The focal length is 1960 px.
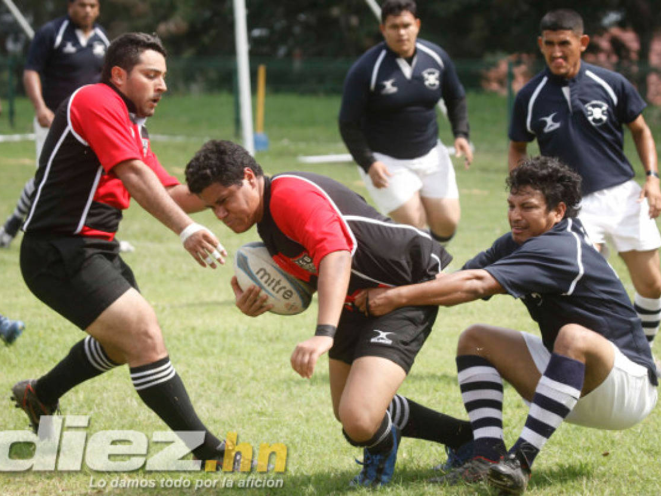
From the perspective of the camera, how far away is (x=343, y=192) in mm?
8320

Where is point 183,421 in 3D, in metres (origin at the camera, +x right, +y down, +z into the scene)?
(-0.64, 0.75, 8.51)

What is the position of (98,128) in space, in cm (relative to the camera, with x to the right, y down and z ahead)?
(-96, -49, 814)

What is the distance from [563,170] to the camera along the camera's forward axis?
8421mm

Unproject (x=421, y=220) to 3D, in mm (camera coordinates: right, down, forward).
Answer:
(704, -209, 15132)

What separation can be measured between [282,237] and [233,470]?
3.87ft

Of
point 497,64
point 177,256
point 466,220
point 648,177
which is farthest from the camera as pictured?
point 497,64

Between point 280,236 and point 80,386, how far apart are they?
3.38 meters

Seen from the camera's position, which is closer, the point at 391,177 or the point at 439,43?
the point at 391,177

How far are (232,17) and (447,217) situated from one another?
166 feet

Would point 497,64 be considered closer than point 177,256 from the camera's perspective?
No

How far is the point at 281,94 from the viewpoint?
45.4 meters

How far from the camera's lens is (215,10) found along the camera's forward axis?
66.3m

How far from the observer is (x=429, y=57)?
15562 mm

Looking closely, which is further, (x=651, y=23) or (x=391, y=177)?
(x=651, y=23)

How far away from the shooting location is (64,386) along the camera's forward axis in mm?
9329

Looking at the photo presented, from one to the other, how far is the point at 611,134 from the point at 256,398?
2.88m

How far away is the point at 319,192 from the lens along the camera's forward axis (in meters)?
7.95

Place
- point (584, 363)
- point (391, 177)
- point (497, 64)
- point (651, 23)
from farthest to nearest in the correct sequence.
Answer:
point (651, 23) → point (497, 64) → point (391, 177) → point (584, 363)

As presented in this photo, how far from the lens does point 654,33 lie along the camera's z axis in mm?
55615

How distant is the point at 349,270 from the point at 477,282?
0.68 metres

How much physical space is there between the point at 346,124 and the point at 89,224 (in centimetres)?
647

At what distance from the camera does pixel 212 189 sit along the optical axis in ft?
26.0
